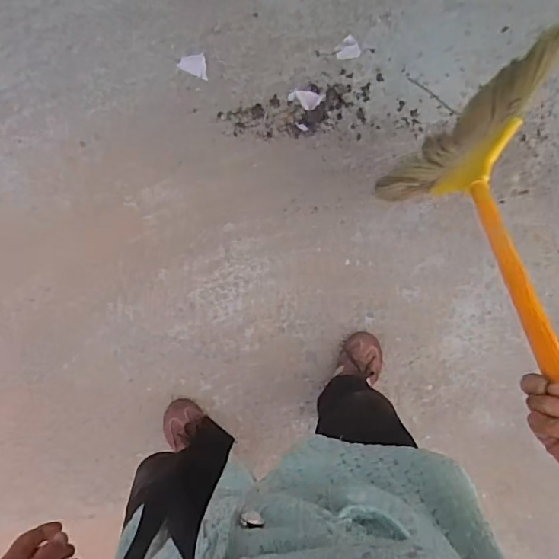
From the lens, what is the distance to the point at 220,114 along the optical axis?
113.0cm

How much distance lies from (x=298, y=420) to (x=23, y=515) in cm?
64.0

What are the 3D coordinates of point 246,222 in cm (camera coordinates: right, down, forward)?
(-7.3, -12.5, 112.2)

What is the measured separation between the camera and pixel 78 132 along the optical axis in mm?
1105

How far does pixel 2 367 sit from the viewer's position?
111.0 cm

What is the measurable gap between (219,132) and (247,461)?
0.729 meters

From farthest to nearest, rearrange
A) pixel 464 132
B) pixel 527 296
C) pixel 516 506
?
pixel 516 506 > pixel 464 132 > pixel 527 296

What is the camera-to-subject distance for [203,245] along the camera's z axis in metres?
1.120

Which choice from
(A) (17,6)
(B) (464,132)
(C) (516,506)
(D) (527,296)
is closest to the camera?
(D) (527,296)

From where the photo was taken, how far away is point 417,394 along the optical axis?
3.836ft

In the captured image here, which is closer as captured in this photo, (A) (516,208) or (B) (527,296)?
(B) (527,296)

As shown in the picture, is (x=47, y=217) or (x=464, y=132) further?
(x=47, y=217)

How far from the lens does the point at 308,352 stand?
3.774ft

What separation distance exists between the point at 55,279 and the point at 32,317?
9.9cm

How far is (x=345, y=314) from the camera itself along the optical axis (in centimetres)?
115.1

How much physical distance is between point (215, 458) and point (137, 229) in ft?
2.674

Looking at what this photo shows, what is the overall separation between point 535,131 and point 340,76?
18.25 inches

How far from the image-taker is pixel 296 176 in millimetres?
1147

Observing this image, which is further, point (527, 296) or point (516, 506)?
point (516, 506)

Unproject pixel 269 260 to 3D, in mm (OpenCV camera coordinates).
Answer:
(-23, -43, 1138)

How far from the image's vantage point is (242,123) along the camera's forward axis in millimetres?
1137

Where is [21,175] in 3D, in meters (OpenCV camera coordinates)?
(-0.560, -0.226, 1.108)

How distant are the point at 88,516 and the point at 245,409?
1.379ft
